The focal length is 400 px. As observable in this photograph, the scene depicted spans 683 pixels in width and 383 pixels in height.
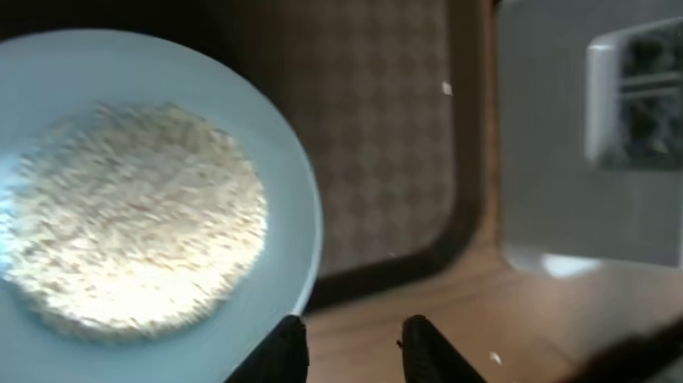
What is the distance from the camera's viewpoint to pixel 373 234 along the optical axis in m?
0.209

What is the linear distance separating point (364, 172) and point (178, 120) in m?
0.090

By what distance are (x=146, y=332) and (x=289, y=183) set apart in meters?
0.082

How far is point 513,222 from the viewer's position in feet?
0.799

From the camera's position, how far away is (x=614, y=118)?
0.618 feet

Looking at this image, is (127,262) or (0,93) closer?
(0,93)

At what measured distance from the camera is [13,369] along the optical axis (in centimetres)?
12.5

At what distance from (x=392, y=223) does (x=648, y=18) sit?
0.147 m

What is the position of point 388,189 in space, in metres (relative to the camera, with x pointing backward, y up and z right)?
(-0.210, 0.001, 0.025)

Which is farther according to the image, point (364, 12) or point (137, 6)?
point (364, 12)

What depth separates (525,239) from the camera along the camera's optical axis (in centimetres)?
23.8

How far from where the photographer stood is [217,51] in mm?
167

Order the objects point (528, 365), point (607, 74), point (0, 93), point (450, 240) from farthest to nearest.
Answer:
1. point (528, 365)
2. point (450, 240)
3. point (607, 74)
4. point (0, 93)

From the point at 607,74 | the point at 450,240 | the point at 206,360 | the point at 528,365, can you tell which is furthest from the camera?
the point at 528,365

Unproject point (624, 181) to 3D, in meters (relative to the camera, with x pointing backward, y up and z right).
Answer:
(-0.182, 0.005, 0.134)

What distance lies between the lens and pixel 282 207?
0.168 m

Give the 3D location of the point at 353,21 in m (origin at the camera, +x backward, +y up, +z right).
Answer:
(-0.192, 0.083, 0.006)

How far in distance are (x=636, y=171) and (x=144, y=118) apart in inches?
8.49

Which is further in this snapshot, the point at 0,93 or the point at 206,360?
the point at 206,360

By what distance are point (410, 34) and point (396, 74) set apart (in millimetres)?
23

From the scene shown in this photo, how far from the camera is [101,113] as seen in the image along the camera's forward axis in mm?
150

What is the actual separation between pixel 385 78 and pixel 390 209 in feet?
0.225

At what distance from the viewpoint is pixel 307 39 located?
18.3 centimetres
